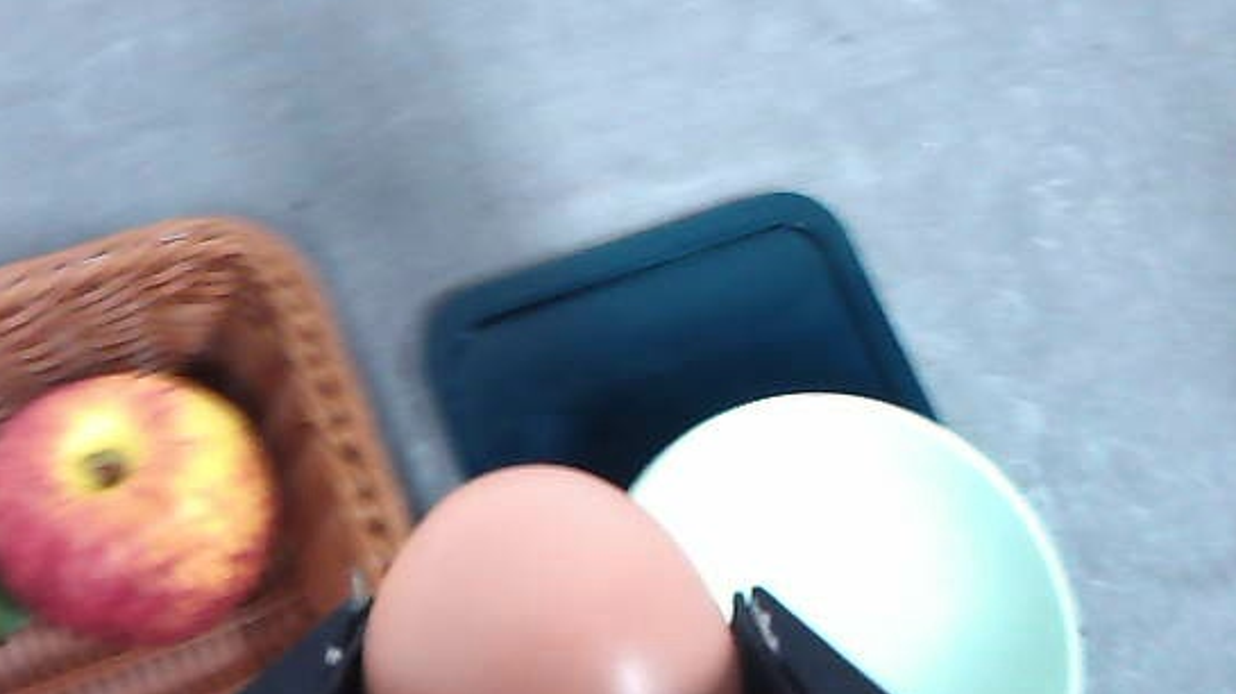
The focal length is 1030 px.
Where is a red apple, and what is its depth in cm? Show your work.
Location: (121, 493)
Edge pixels: (122, 375), (122, 640)
Apparent size = 640 - 375 = 265 px
Physical size: about 6.9 cm
Depth = focal length * physical size / apparent size = 1030 * 6.9 / 265 = 26.8 cm
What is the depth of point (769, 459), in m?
0.32
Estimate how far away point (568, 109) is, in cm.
39.5
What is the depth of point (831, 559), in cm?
34.0
